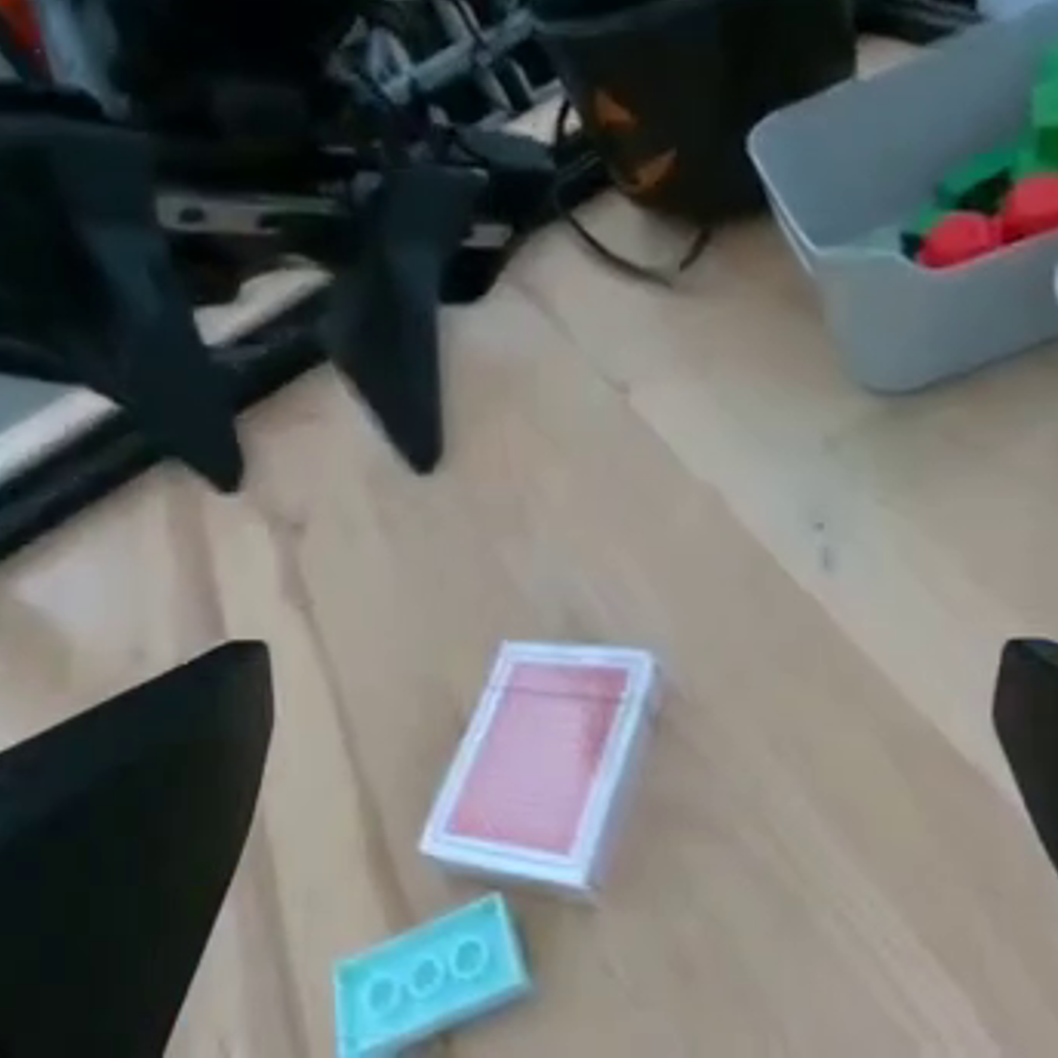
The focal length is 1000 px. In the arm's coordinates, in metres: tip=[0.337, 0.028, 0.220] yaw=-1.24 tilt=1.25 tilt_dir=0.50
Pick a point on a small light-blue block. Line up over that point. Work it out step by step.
Small light-blue block: pixel (441, 976)
Going straight down, the gripper lands: below the picture
Gap right in the picture ≈ -0.141 m
Gap up in the picture ≈ 0.072 m
Picture right, in the arm's axes = (cos(yaw), sin(yaw)) = (cos(-1.24), sin(-1.24)) = (0.325, -0.946)
Picture up, in the arm's axes = (-sin(yaw), cos(yaw)) = (0.946, 0.325)
Move = gap right * picture right + gap up * picture up = -0.141 * (0.325, -0.946) + 0.072 * (0.946, 0.325) = (0.022, 0.157) m
Goal = tip + move = (0.337, 0.028) + (0.022, 0.157) = (0.359, 0.185) m
Distance to move = sqrt(0.022^2 + 0.157^2) = 0.159 m
Already lined up (within 0.02 m)? 0.159 >= 0.02, so no
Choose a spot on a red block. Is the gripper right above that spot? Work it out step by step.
Red block: pixel (1041, 207)
Going straight down, the gripper lands: below the picture
Gap right in the picture ≈ 0.131 m
Gap up in the picture ≈ 0.296 m
Picture right, in the arm's axes = (cos(yaw), sin(yaw)) = (cos(-1.24), sin(-1.24)) = (0.325, -0.946)
Picture up, in the arm's axes = (-sin(yaw), cos(yaw)) = (0.946, 0.325)
Move = gap right * picture right + gap up * picture up = 0.131 * (0.325, -0.946) + 0.296 * (0.946, 0.325) = (0.323, -0.028) m
Goal = tip + move = (0.337, 0.028) + (0.323, -0.028) = (0.660, 0.000) m
Distance to move = sqrt(0.323^2 + (-0.028)^2) = 0.324 m
Lined up (within 0.02 m)? 0.324 >= 0.02, so no
